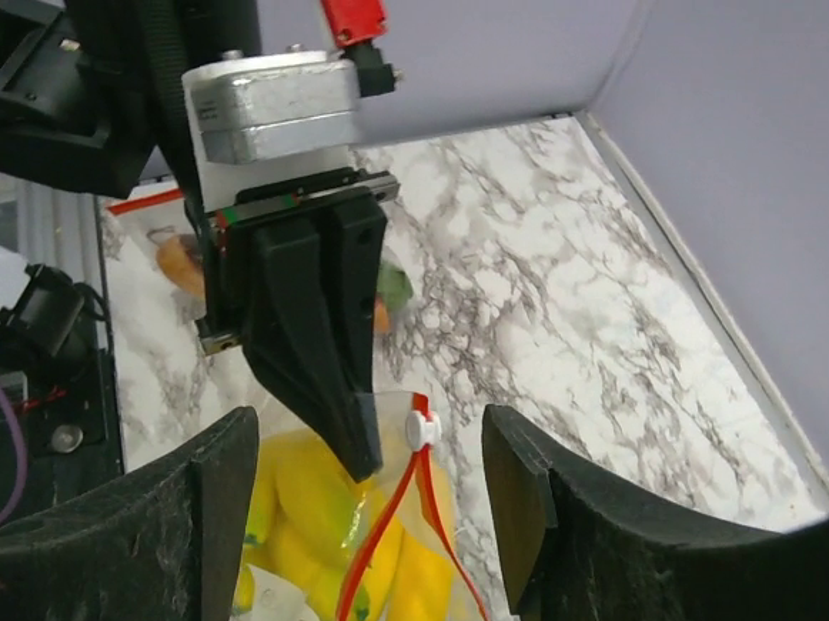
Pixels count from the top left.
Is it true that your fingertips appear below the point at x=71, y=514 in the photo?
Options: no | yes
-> no
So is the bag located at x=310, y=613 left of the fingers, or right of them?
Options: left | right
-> left
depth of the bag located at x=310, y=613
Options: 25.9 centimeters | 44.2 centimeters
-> 25.9 centimeters
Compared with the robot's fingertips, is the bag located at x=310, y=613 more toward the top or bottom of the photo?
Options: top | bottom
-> bottom
